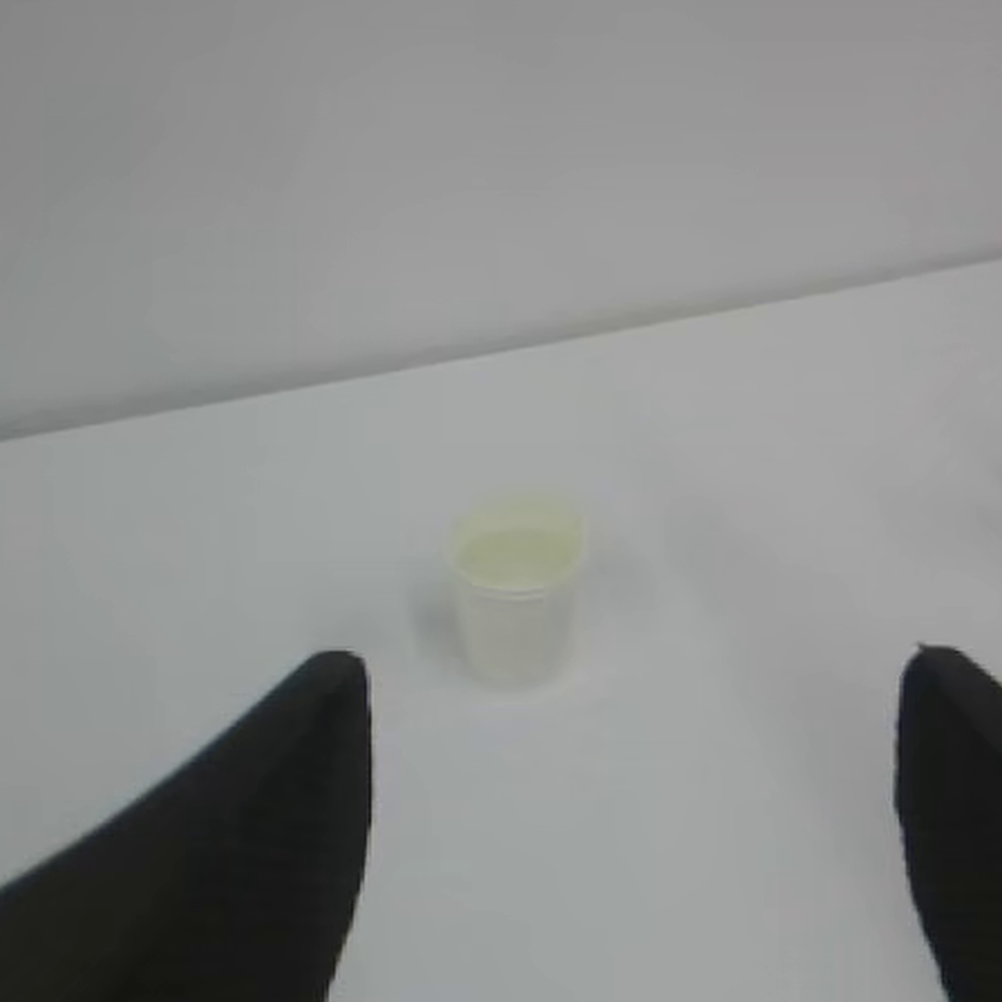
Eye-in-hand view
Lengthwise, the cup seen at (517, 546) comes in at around 9.7 centimeters.
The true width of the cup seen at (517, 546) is 5.8 centimeters.
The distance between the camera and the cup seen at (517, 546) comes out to 59.3 centimeters.
